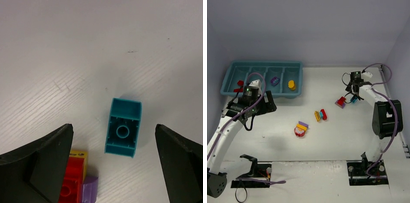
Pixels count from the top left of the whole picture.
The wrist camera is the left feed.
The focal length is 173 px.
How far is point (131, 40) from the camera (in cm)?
20.6
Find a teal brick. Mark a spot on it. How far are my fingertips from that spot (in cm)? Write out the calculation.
Where the fingertips would meet: at (113, 128), depth ~ 14.9 cm
Teal brick: at (123, 132), depth ~ 17.7 cm
Forward = object depth - fingertip depth = 17.7 - 14.9 = 2.8 cm
Right of the fingertips ~ 1.1 cm
Down from the fingertips ~ 0.8 cm
Distance = sqrt(forward**2 + right**2 + down**2) = sqrt(2.8**2 + 1.1**2 + 0.8**2) = 3.1 cm
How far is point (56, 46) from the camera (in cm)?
21.1
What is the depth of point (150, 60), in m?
0.207
